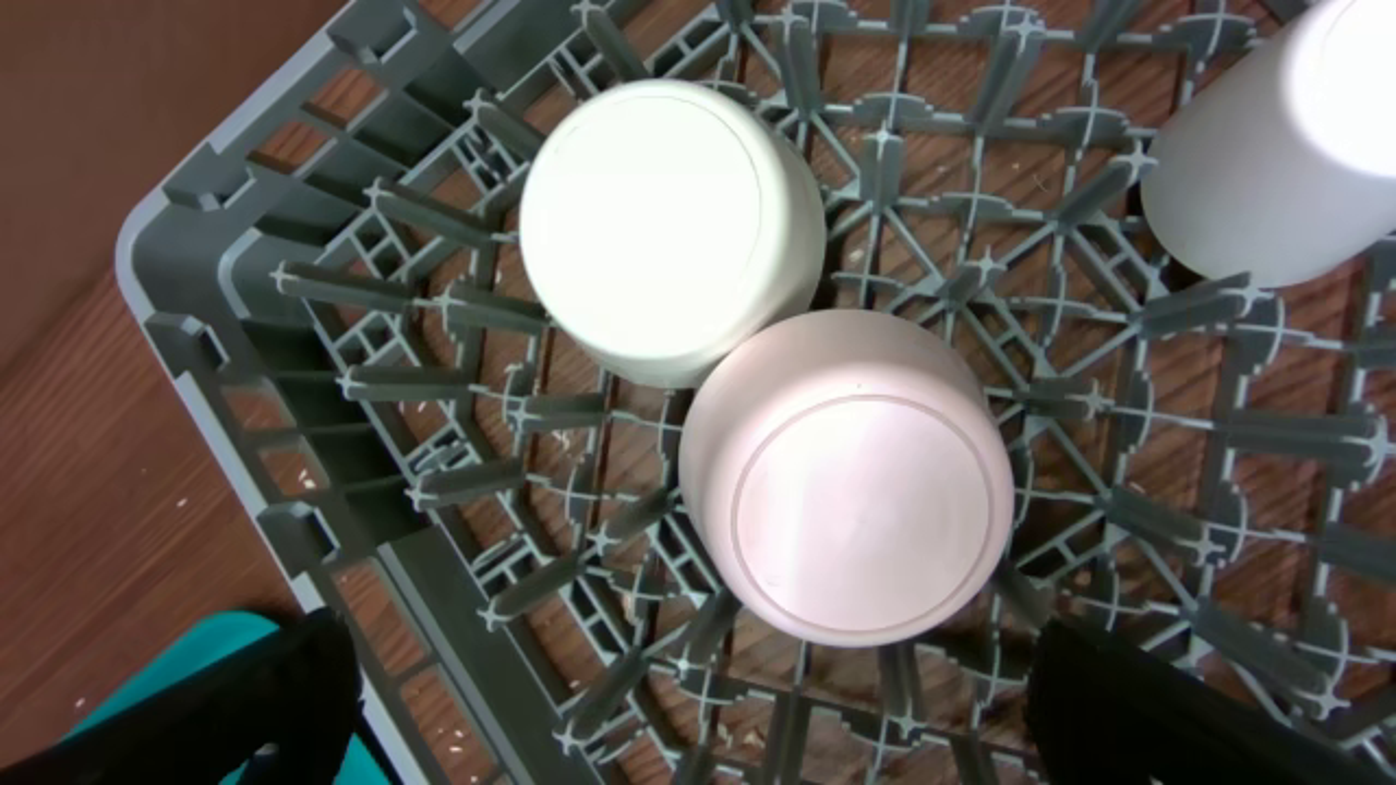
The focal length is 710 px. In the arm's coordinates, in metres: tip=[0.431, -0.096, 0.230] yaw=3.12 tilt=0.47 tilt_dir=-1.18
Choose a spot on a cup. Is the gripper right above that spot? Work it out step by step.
Cup: at (845, 476)
Spot straight below the gripper: (776, 502)
Offset right in the image ≈ 0.021 m
Offset up in the image ≈ 0.009 m
Image right, in the arm's axes = (cos(yaw), sin(yaw)) = (cos(3.12), sin(3.12)) = (-1.000, 0.022)
Image up, in the arm's axes = (-sin(yaw), cos(yaw)) = (-0.022, -1.000)
Move = offset right × image right + offset up × image up = 0.021 × (-1.000, 0.022) + 0.009 × (-0.022, -1.000) = (-0.021, -0.009) m
Goal = tip + move = (0.431, -0.096) + (-0.021, -0.009) = (0.410, -0.105) m
Length of the move = √((-0.021)² + (-0.009)²) = 0.023 m
Lined up (within 0.02 m)? 0.023 ≥ 0.02, so no
